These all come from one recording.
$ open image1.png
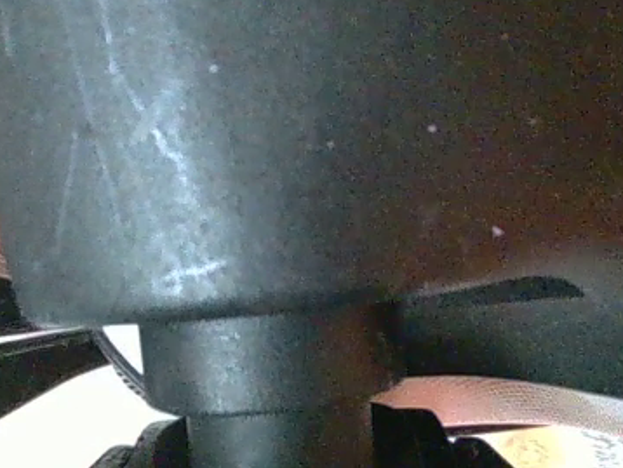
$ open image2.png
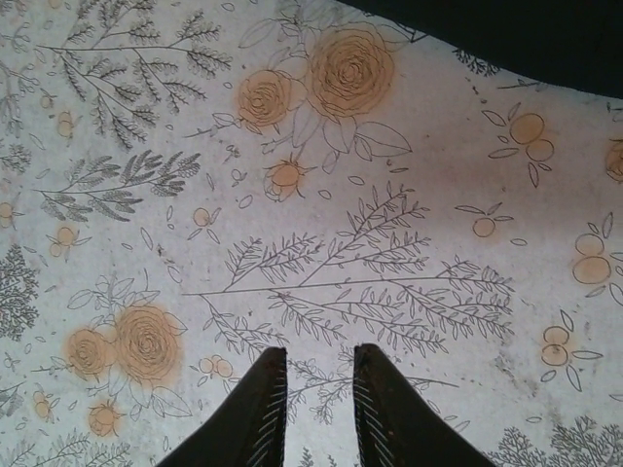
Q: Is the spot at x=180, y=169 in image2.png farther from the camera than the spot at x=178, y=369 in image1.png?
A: yes
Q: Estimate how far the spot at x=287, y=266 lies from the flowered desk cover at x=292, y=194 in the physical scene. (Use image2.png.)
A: about 3.4 cm
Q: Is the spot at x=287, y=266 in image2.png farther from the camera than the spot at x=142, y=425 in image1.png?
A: no
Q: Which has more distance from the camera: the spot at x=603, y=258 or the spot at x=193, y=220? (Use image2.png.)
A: the spot at x=193, y=220
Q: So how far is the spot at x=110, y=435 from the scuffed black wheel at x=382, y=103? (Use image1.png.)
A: about 23.4 cm
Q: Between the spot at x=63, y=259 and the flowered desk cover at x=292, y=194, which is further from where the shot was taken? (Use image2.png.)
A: the spot at x=63, y=259
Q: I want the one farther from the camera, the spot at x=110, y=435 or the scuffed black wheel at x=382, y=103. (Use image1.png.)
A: the spot at x=110, y=435
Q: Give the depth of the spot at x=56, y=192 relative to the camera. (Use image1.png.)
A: about 6.2 cm
